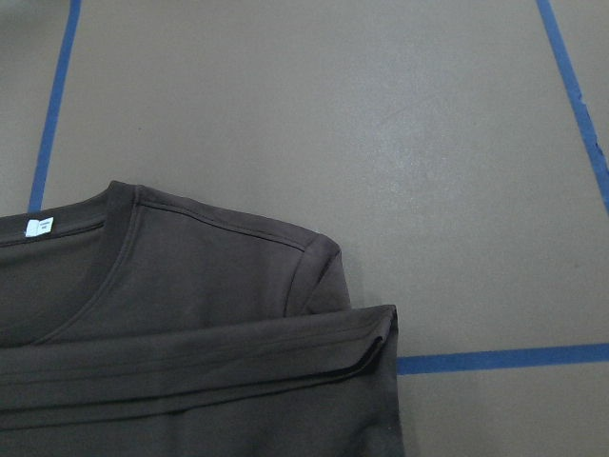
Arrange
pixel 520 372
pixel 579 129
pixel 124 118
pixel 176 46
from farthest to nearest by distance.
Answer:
pixel 176 46
pixel 124 118
pixel 579 129
pixel 520 372

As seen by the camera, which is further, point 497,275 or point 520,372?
point 497,275

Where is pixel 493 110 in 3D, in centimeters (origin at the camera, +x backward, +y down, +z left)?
(-32.2, -8.5, -13.8)

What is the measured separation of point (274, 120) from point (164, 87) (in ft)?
0.321

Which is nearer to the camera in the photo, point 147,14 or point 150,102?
point 150,102

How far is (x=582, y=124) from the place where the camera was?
12.29 inches

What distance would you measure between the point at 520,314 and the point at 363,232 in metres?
0.107

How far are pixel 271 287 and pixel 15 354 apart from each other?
16.8 cm

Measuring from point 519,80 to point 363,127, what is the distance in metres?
0.123

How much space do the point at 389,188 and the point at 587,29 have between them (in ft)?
0.697

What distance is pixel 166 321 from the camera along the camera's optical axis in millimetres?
280

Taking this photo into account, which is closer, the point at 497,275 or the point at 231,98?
the point at 497,275

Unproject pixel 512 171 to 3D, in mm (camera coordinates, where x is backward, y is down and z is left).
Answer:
(-302, -38, -142)

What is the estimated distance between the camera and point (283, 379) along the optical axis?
26.1 centimetres

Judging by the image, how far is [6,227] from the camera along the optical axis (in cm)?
31.5

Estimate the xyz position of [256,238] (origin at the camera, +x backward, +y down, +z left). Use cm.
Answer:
(-29.7, 0.8, 3.3)

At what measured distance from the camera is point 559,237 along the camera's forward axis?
28.2 cm

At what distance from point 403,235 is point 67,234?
0.234m

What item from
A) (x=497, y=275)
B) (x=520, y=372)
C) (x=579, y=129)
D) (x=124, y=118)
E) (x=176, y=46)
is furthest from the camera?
(x=176, y=46)

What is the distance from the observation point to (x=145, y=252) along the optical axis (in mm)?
300

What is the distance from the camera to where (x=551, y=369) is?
0.828ft

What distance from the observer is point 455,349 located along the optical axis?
26.1 centimetres

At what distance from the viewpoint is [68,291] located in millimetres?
293
